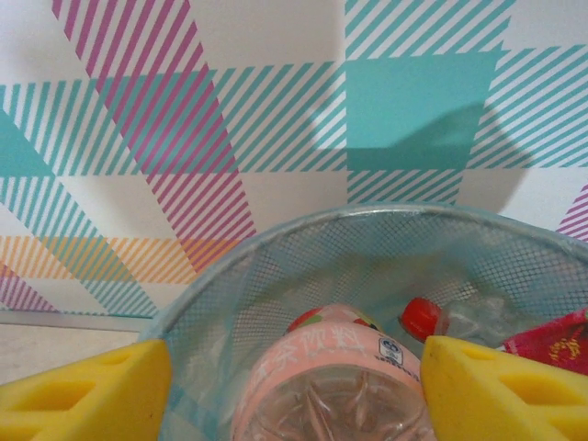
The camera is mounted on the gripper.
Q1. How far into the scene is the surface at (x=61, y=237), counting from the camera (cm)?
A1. 40.1

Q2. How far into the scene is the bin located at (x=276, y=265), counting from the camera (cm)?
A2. 23.0

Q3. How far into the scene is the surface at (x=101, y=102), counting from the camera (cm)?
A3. 26.2

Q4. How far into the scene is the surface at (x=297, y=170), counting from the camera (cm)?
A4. 28.9

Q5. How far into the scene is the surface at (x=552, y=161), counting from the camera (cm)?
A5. 25.4

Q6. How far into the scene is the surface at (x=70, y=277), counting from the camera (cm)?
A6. 46.8

